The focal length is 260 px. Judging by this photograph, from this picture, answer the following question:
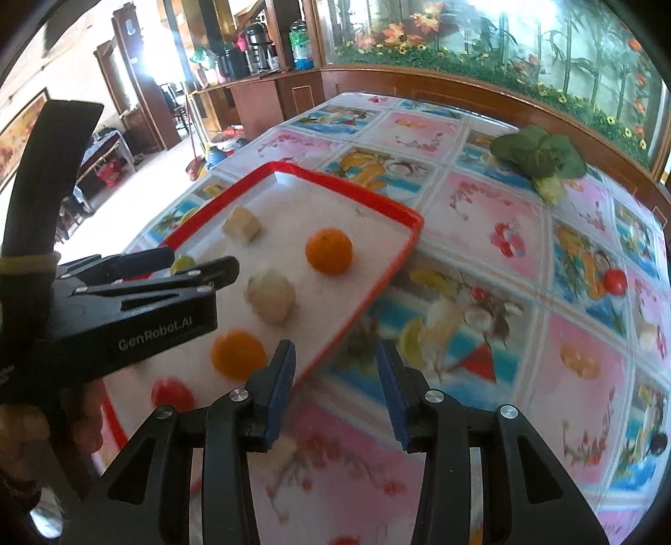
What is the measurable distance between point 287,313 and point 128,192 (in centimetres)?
319.1

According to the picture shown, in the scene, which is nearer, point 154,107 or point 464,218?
point 464,218

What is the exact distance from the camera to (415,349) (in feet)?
0.537

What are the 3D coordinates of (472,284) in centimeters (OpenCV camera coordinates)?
(11.1, 0.4, 18.4)

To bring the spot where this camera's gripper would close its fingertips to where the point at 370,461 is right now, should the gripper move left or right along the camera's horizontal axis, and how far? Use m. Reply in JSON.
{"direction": "right", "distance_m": 0.021}

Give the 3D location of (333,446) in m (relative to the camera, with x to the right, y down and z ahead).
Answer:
(0.000, 0.102, 0.134)

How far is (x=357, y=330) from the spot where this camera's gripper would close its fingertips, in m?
0.050

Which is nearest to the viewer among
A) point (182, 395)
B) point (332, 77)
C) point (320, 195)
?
point (182, 395)

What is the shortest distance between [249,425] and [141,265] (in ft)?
0.491

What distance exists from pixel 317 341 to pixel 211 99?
2.107 m

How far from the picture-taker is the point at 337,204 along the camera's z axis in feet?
0.817

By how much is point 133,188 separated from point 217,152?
172.4 centimetres

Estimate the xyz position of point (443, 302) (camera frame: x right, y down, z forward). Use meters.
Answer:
(0.082, 0.017, 0.180)

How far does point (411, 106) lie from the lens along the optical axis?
1.267 ft

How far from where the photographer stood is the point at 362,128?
0.363 m

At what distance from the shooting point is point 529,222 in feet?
0.707

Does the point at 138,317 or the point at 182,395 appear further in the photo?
the point at 182,395

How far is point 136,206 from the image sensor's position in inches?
73.23

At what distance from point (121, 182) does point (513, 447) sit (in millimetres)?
3951

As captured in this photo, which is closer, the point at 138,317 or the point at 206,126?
the point at 138,317

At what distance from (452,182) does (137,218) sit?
7.831ft

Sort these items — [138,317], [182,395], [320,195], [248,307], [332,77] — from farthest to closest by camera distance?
[332,77], [320,195], [248,307], [182,395], [138,317]

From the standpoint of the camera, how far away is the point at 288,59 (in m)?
0.996

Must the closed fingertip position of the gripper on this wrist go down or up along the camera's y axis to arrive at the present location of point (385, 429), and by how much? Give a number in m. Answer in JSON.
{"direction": "down", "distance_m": 0.055}

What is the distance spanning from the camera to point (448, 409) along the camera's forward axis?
0.221ft

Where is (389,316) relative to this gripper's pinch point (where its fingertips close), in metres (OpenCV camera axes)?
(0.039, -0.010, 0.051)

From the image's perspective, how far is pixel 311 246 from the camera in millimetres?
191
